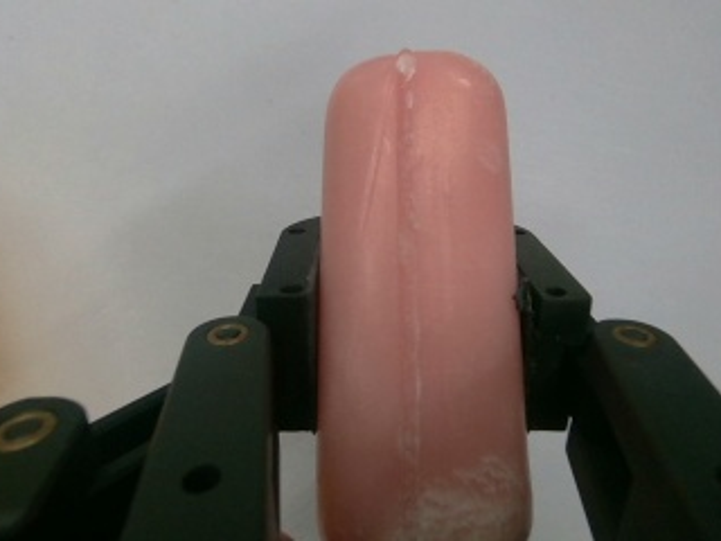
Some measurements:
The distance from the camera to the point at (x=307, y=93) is 189mm.
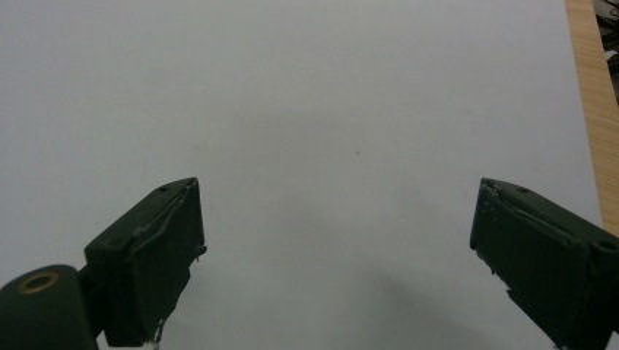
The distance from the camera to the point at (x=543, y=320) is 69mm.
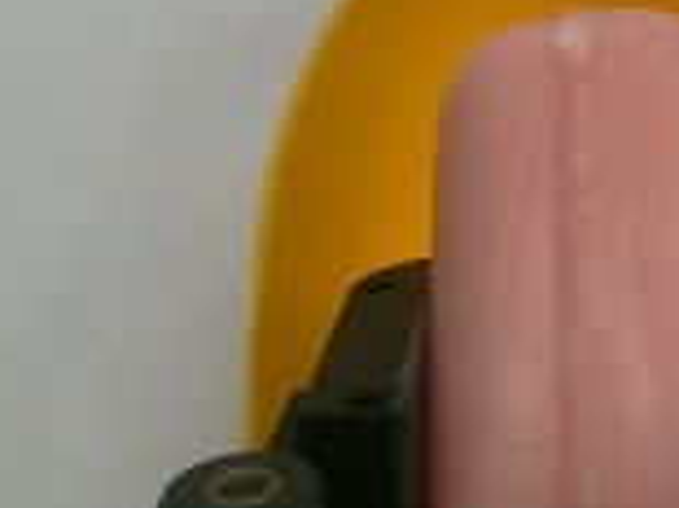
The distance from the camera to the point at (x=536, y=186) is 86mm.
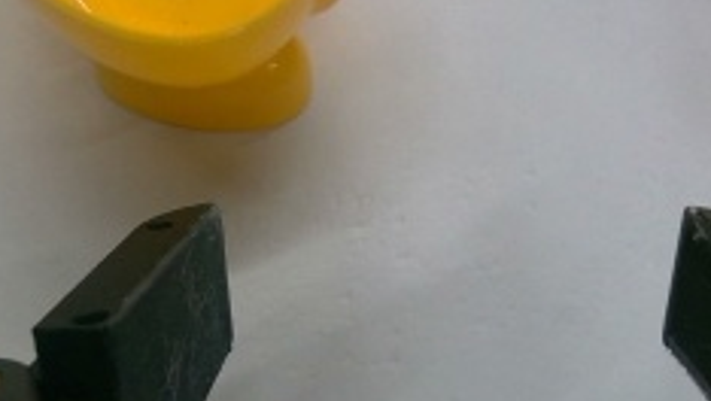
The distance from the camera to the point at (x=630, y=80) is 184mm.
